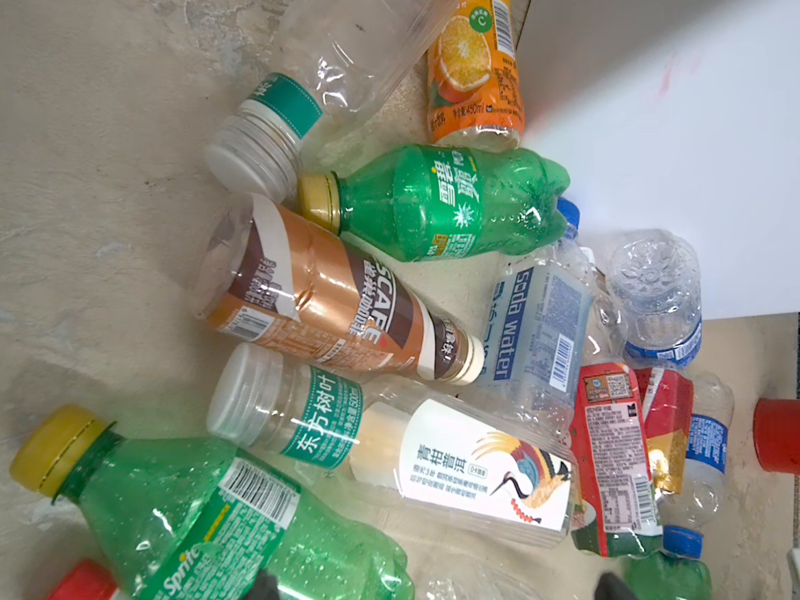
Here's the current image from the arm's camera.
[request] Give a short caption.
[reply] Pile of assorted drink containers
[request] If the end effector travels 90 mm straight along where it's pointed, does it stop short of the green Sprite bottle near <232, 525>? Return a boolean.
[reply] false
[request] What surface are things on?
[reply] A pale, scuffed beige surface
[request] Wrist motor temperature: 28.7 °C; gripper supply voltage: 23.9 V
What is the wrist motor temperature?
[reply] The wrist motor temperature is 28.7 °C.
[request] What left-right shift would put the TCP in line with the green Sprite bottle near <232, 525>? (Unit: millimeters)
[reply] left by 74
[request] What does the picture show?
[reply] Many plastic drink bottles and a few other drink containers lie jumbled together on a pale surface, next to a white panel.
